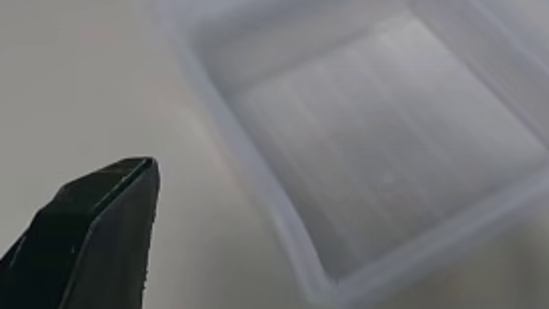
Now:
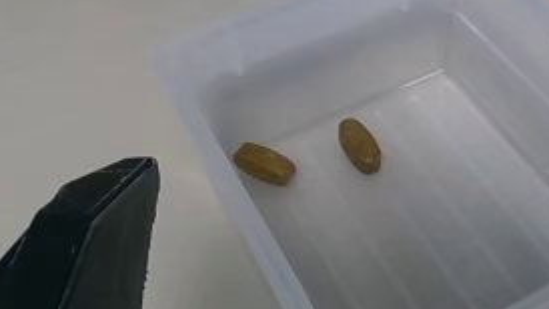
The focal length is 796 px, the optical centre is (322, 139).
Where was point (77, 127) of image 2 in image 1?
[74, 76]
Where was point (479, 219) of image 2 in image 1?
[447, 142]
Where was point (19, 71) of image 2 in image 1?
[16, 27]
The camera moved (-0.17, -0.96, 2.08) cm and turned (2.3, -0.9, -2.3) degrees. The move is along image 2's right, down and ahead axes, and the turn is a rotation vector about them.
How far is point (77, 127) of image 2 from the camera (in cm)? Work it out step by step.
In image 1: (74, 76)
Lens distortion: small
Corrected for the turn = (74, 76) rotated by (-2.3, 0.9, 2.3) degrees = (90, 99)
Shift in y = 99 − 127 = -28 px
Pixels from centre = 99 − 139 = -40 px
Depth = (focal length × move down − pixels from centre × move ahead) ÷ shift = (796 × (-0.96) − (-40) × 2.08) ÷ (-28) = (-764.16 − (-83.2)) ÷ (-28) = -680.96 ÷ (-28) = 24.3 cm
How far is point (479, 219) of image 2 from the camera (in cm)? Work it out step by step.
In image 1: (447, 142)
Lens distortion: small
Corrected for the turn = (447, 142) rotated by (-2.3, 0.9, 2.3) degrees = (459, 179)
Shift in y = 179 − 219 = -40 px
Pixels from centre = 179 − 139 = 40 px
Depth = (focal length × move down − pixels from centre × move ahead) ÷ shift = (796 × (-0.96) − 40 × 2.08) ÷ (-40) = (-764.16 − 83.2) ÷ (-40) = -847.36 ÷ (-40) = 21.2 cm
